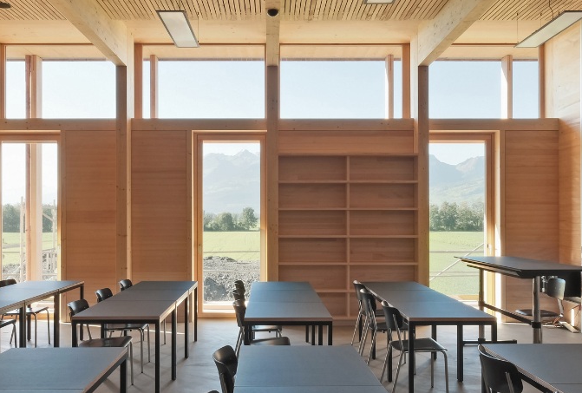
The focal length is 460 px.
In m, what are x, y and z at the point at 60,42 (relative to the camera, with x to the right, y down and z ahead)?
(-3.90, -2.58, 7.72)

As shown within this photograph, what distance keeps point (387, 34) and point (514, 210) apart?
359cm

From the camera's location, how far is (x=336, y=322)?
296 inches

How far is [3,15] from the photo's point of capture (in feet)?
21.5

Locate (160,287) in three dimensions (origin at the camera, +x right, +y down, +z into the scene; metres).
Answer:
(-1.69, 1.18, 5.83)

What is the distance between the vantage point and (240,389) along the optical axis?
7.83 feet

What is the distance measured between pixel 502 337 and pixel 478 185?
2583 mm

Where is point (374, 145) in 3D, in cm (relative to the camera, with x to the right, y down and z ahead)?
(138, -85, 779)

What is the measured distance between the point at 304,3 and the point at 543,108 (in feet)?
15.1

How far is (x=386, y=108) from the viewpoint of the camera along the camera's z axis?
8.06 meters

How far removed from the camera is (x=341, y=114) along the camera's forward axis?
7.89m

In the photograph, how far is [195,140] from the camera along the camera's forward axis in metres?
7.93

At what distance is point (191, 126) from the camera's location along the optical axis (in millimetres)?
7718

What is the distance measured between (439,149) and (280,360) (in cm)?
617

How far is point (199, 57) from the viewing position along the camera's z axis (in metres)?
8.13

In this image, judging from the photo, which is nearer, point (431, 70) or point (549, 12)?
point (549, 12)

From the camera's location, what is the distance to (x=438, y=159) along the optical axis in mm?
8139

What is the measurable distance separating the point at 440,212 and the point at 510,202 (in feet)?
3.62

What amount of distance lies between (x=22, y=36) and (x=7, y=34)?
0.73 ft
